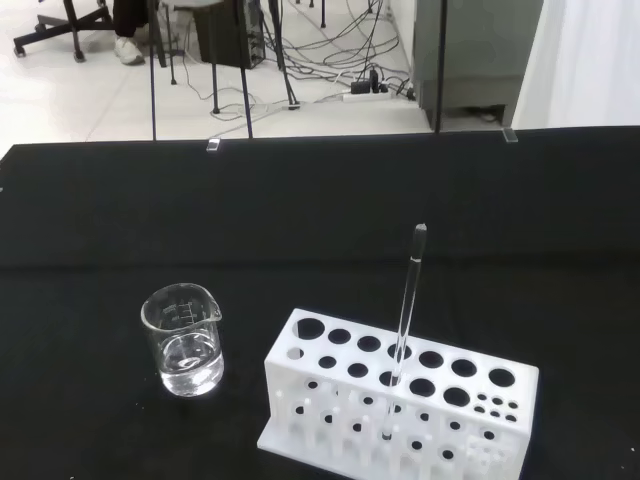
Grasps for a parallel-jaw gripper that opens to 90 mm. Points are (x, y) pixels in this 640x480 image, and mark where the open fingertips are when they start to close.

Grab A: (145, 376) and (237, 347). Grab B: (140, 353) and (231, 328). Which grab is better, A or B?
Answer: B

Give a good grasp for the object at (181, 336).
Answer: [[136, 339], [227, 314]]

